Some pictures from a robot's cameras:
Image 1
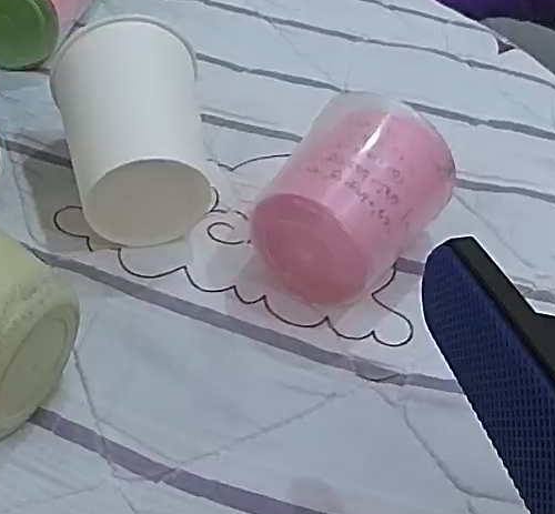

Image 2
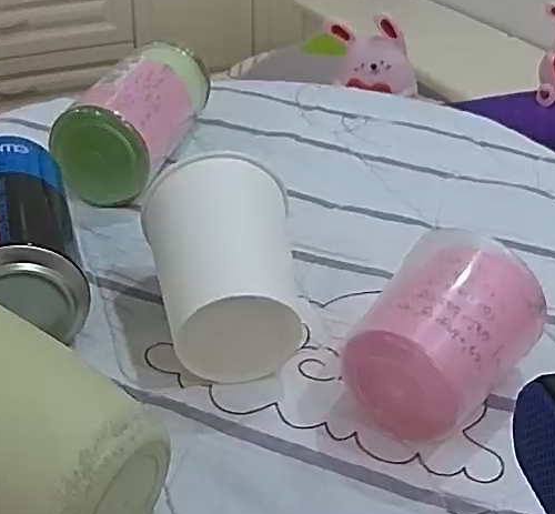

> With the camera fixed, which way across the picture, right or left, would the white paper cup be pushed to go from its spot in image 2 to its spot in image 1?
left
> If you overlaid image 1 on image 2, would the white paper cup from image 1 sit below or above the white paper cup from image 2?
above
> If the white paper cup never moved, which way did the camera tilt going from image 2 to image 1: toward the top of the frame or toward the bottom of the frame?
toward the bottom of the frame
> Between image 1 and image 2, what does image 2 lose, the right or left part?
right
